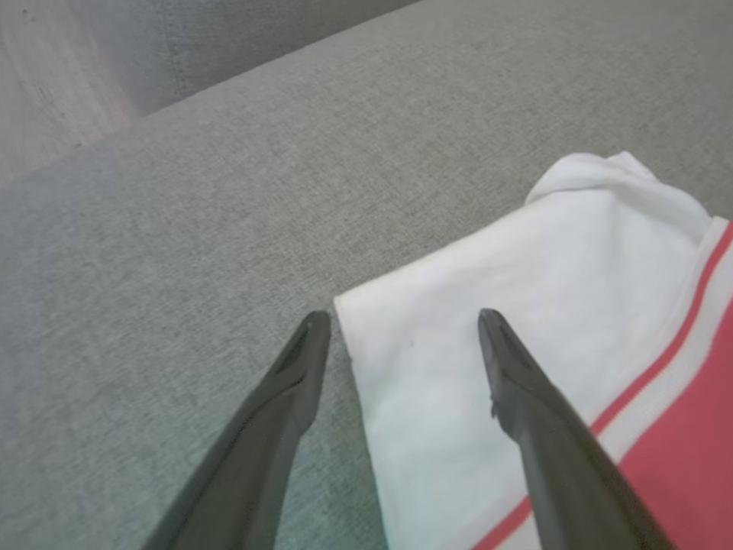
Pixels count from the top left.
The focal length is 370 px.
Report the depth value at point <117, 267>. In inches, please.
5.4 inches.
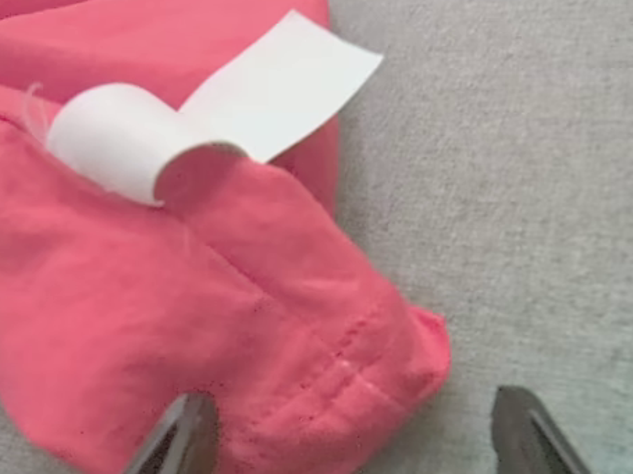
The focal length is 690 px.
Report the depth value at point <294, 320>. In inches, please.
4.2 inches.
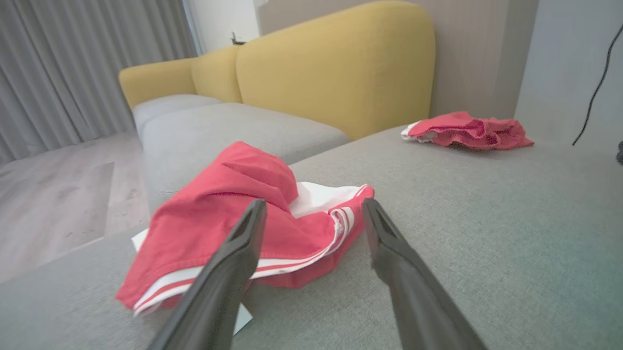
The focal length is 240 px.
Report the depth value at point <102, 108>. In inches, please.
110.4 inches.
